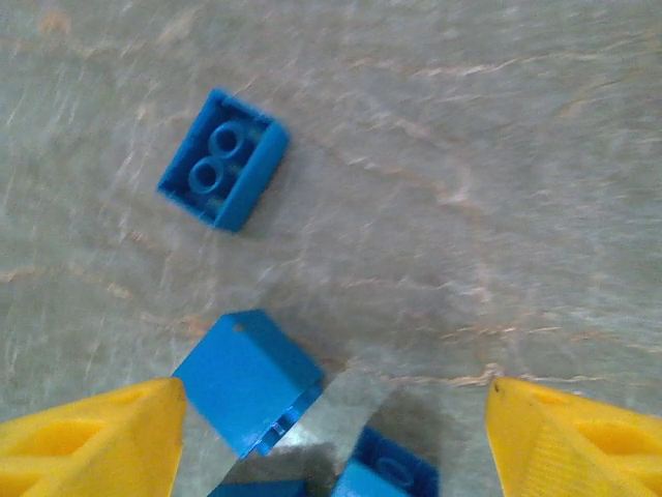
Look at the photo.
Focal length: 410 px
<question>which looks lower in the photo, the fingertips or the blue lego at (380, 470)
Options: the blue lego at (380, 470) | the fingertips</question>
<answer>the blue lego at (380, 470)</answer>
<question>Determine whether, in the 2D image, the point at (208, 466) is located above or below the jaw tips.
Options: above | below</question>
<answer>below</answer>
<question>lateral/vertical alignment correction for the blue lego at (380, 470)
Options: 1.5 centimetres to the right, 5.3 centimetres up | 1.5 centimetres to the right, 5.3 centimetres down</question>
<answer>1.5 centimetres to the right, 5.3 centimetres down</answer>
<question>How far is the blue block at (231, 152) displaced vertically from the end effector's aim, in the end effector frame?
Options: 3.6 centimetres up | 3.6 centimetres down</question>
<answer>3.6 centimetres up</answer>
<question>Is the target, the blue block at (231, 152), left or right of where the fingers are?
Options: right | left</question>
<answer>left</answer>
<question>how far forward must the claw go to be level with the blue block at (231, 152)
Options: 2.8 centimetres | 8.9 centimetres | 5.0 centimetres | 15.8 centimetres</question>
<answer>8.9 centimetres</answer>
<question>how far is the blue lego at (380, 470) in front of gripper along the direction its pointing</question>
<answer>1.9 centimetres.</answer>
